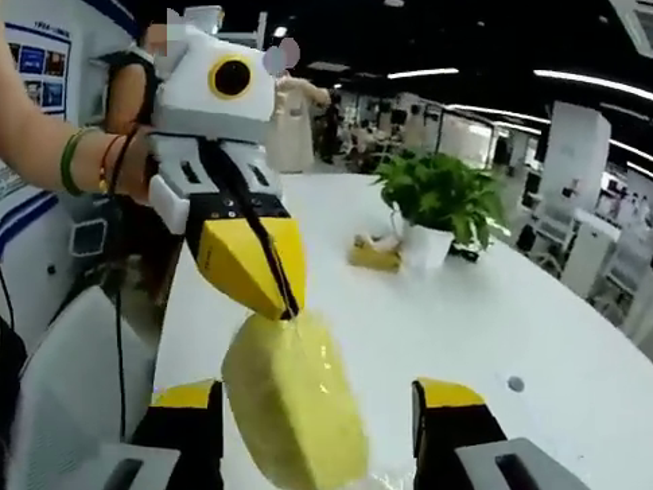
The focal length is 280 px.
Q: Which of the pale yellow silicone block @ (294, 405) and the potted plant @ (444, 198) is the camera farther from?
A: the potted plant
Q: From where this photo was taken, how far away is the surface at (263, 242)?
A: ~12.4 cm
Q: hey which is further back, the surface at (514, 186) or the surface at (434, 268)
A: the surface at (514, 186)
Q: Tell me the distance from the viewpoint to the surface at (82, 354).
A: ~25.4 cm
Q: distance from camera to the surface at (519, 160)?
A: ~427.0 cm
